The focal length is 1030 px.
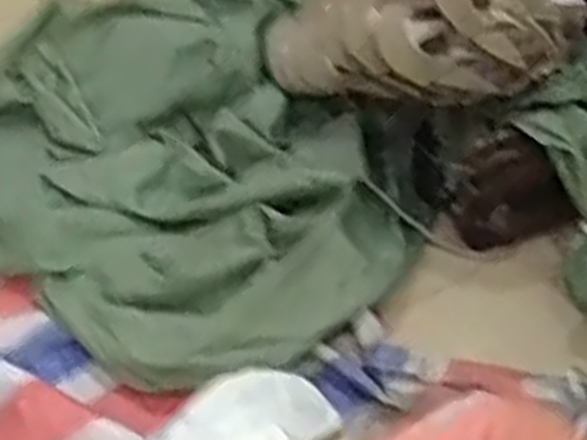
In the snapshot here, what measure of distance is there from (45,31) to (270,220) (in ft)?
1.468

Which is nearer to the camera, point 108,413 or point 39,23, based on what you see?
point 108,413

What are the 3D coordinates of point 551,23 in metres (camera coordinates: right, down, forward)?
(0.280, -0.214, 1.087)

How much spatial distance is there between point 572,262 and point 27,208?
23.74 inches

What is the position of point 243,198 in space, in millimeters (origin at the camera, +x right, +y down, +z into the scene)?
(-57, -25, 1192)

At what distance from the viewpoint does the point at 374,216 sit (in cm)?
116.7

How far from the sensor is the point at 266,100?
1.267 meters

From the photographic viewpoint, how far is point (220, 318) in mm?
1089

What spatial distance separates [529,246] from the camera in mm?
1139

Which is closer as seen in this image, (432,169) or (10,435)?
(10,435)

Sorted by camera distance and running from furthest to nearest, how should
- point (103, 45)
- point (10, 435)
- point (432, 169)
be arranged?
point (103, 45), point (432, 169), point (10, 435)

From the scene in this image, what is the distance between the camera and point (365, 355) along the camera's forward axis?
1.075m

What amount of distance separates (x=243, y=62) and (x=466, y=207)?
1.127ft

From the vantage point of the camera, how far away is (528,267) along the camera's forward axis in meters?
1.136

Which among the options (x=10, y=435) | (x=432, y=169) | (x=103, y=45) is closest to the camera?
(x=10, y=435)

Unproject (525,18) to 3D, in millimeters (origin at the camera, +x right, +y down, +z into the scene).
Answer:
(252, -218, 1086)

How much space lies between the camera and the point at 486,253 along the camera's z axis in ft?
3.804

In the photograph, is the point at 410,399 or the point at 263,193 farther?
the point at 263,193

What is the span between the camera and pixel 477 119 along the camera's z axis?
4.036ft

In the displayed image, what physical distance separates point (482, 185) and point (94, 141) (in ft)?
1.531

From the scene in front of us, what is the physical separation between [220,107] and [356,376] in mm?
391

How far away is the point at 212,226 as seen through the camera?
1152 mm

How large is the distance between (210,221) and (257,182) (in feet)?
0.304
